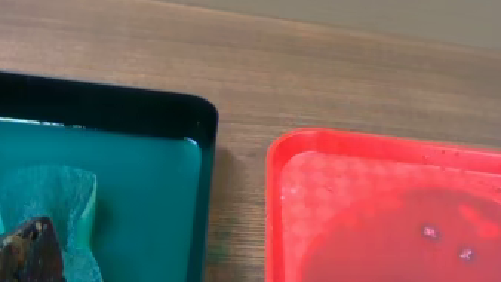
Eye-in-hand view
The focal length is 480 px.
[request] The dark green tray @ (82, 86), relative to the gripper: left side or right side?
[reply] left
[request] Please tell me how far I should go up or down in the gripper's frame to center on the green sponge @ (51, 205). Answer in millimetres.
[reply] 108 down
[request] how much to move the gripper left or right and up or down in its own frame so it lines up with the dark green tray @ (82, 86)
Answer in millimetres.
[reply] 158 to the left, 88 down
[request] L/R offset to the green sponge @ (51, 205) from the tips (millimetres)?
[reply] 137 to the left
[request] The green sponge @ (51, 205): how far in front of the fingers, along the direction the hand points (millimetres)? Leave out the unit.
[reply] 132
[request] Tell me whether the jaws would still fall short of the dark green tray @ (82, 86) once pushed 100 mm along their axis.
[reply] yes
